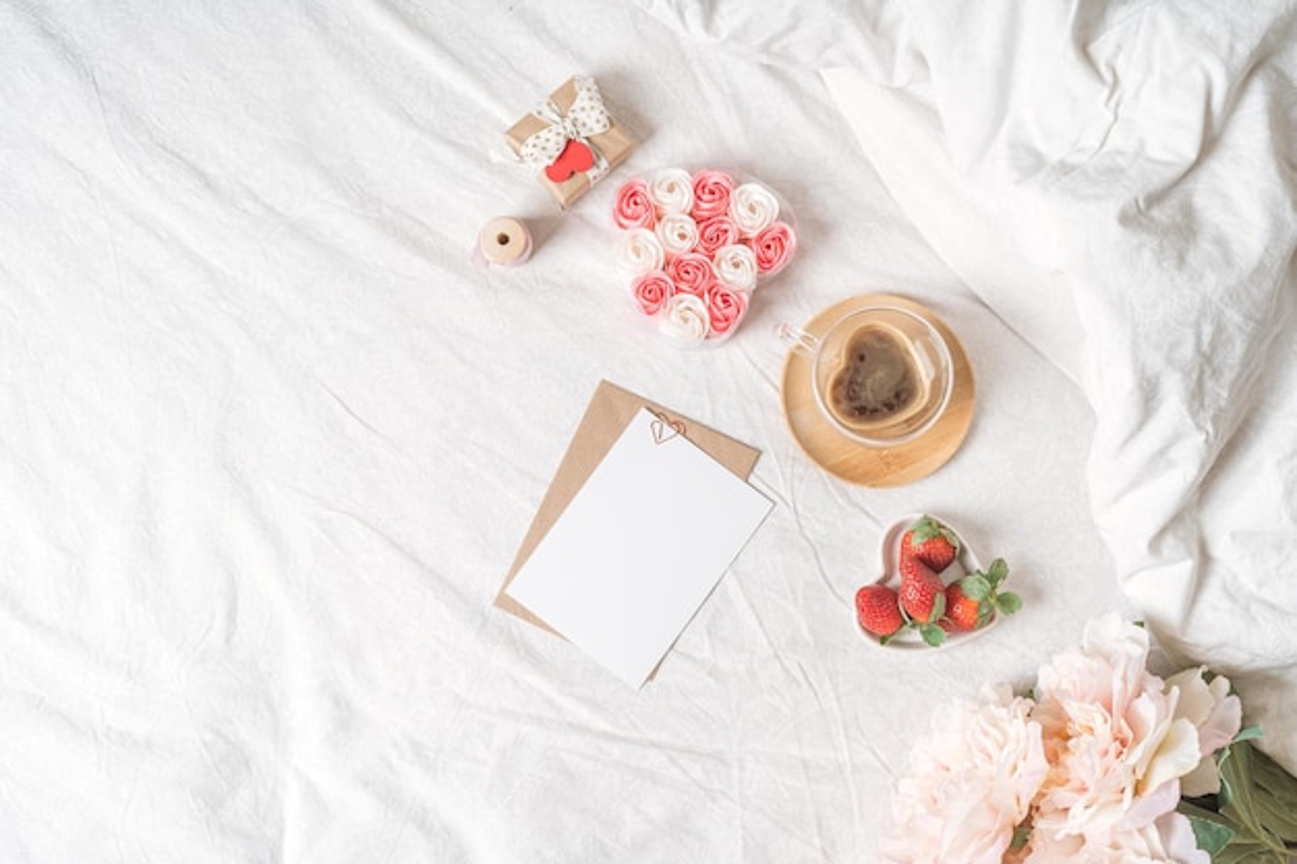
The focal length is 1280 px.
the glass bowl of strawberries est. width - 0.09 m.
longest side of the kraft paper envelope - 0.17 m.
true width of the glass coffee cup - 0.09 m.
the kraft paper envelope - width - 0.11 m.
